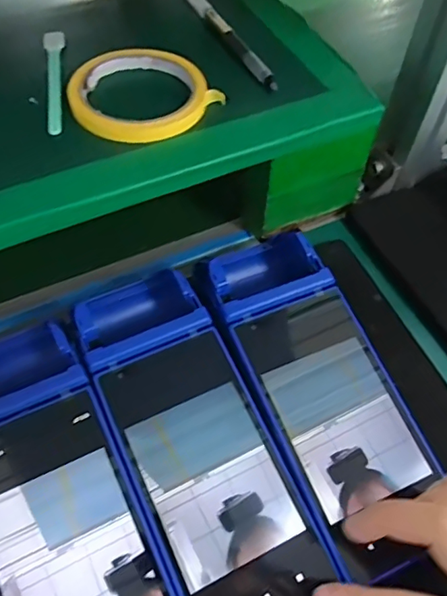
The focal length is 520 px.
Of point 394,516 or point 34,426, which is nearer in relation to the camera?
point 394,516

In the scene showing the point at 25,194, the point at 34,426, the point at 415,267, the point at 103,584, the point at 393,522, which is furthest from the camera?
the point at 415,267

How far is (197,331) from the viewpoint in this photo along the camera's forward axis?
320 mm

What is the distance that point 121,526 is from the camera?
0.269 metres

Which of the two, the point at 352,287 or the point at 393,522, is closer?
the point at 393,522

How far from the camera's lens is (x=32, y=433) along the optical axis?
283 millimetres

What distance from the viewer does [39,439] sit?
0.926ft

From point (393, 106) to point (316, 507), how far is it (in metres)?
0.313

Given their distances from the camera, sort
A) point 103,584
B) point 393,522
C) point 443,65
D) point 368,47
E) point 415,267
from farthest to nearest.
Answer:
point 368,47
point 415,267
point 443,65
point 103,584
point 393,522

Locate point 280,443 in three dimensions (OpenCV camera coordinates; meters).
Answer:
(0.032, 0.083, 0.296)

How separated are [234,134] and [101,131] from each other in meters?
0.091

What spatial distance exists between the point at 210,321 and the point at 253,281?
0.076 m

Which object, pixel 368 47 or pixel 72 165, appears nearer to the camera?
pixel 72 165

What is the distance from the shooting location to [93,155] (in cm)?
34.4

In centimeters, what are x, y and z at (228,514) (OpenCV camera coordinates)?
(0.3, 11.6, 27.7)

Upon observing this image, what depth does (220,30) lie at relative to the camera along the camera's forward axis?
1.328 feet

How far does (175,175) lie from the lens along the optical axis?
361 mm

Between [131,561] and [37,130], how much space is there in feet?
0.872

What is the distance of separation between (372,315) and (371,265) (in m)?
0.054

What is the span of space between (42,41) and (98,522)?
1.114 feet

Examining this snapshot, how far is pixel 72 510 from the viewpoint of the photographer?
0.270 metres

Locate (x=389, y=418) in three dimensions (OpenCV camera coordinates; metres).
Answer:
(0.099, 0.072, 0.309)

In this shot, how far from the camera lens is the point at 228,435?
11.66 inches
